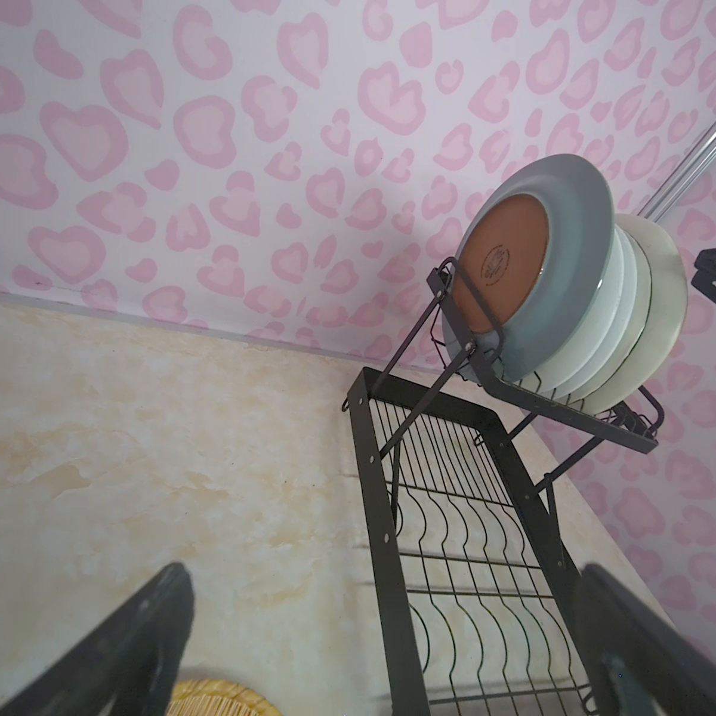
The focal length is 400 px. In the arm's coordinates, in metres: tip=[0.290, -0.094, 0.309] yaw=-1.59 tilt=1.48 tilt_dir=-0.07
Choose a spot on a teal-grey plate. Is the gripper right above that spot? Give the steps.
Teal-grey plate: pixel (566, 249)
Going straight down, the gripper lands: below the image
Gap right in the image ≈ 0.148 m
Gap up in the image ≈ 0.270 m
Image right, in the arm's axes = (cos(yaw), sin(yaw)) = (cos(-1.59), sin(-1.59)) = (-0.019, -1.000)
Image up, in the arm's axes = (-sin(yaw), cos(yaw)) = (1.000, -0.019)
Move = gap right × image right + gap up × image up = 0.148 × (-0.019, -1.000) + 0.270 × (1.000, -0.019) = (0.267, -0.153) m
Target = tip + move = (0.290, -0.094) + (0.267, -0.153) = (0.557, -0.247) m
Length of the move = √(0.267² + (-0.153)²) = 0.308 m
Lined up (within 0.02 m)? 0.308 ≥ 0.02, so no
